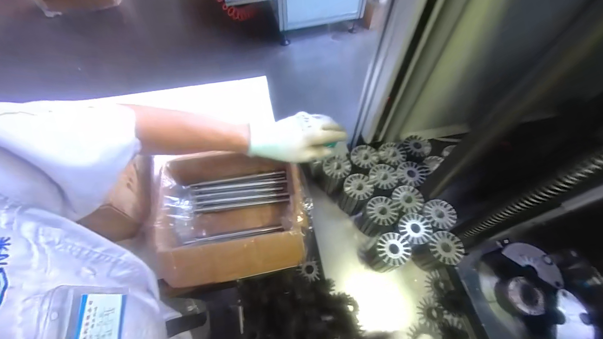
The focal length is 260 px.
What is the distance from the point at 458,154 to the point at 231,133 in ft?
1.090

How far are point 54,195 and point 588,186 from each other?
0.540 m

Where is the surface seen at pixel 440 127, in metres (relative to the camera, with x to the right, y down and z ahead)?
(0.334, -0.100, 0.629)

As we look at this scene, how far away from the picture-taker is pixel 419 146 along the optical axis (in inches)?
20.56

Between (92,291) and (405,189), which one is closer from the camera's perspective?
(92,291)

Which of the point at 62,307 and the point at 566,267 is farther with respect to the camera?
the point at 566,267

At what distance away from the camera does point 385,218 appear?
1.480 ft

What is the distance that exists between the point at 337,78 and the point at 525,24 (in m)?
1.708

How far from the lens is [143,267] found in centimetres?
37.9

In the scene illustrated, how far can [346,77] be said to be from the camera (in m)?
2.015

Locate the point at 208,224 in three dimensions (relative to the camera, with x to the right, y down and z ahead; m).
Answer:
(-0.225, 0.134, 0.635)

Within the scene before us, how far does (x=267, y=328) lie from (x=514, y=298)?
393 millimetres

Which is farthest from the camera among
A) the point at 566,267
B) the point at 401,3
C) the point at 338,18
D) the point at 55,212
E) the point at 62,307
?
the point at 338,18

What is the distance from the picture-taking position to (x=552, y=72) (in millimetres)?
238

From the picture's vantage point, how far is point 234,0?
191.9 centimetres

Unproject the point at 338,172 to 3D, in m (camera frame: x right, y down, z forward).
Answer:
(0.070, 0.006, 0.497)

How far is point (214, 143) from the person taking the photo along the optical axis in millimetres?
402

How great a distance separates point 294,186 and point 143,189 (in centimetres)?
39.4

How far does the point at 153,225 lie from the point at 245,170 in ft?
0.794

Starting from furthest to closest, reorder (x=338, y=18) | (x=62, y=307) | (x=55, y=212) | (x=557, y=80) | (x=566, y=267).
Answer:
1. (x=338, y=18)
2. (x=566, y=267)
3. (x=55, y=212)
4. (x=557, y=80)
5. (x=62, y=307)

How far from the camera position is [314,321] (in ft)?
1.396

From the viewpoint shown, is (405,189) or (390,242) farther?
(405,189)

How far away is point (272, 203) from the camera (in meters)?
0.650
